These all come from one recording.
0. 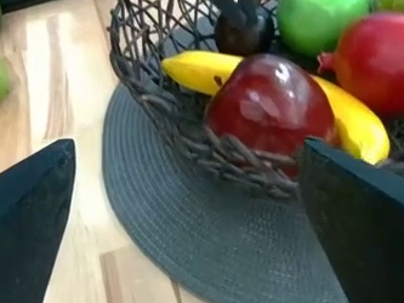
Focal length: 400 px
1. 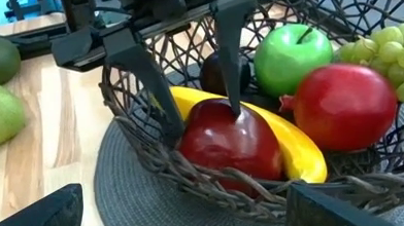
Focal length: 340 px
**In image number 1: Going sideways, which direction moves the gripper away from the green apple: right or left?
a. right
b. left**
b

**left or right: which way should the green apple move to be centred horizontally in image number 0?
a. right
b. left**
b

